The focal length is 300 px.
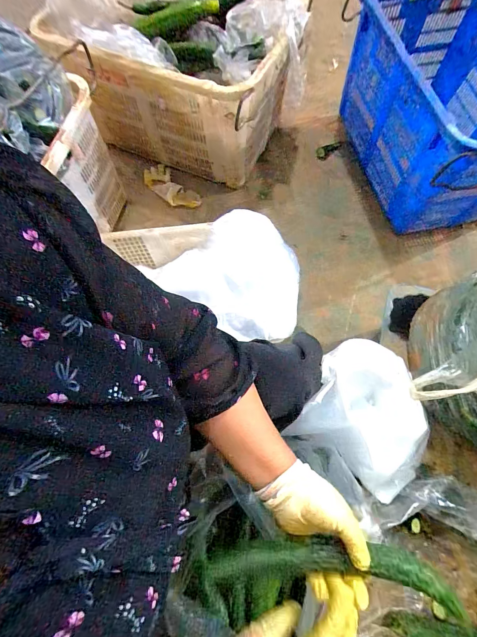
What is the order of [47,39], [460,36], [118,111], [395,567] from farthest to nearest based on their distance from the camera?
[460,36]
[118,111]
[47,39]
[395,567]

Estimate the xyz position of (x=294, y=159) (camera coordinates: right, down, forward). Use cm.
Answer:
(19.9, -57.1, 107.9)

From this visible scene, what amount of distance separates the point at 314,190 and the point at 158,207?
539mm

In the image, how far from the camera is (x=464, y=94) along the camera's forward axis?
105.6 centimetres

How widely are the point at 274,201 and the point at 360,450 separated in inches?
31.52

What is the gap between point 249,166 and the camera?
1.006m

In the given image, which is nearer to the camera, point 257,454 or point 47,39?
point 257,454

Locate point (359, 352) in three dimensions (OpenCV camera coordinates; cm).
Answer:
(26.2, 7.4, 65.3)

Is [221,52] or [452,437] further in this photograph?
[221,52]

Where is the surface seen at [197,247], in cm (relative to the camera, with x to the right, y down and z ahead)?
(-11.4, -19.7, 83.5)

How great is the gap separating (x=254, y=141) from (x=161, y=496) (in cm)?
99.2

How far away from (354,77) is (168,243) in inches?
34.71

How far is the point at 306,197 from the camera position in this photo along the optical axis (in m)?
1.019

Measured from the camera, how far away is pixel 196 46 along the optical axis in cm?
72.8

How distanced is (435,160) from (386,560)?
82.9cm

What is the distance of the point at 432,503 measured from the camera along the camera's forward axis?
569 millimetres

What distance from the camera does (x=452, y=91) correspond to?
118.5 centimetres

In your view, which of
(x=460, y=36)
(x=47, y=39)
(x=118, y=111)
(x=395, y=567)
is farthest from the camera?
(x=460, y=36)

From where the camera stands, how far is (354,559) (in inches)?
12.62

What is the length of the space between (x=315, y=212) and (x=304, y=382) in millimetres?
742

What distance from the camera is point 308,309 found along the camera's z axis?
0.880 meters

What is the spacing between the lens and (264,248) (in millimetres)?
777

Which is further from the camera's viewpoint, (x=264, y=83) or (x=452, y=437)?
(x=264, y=83)
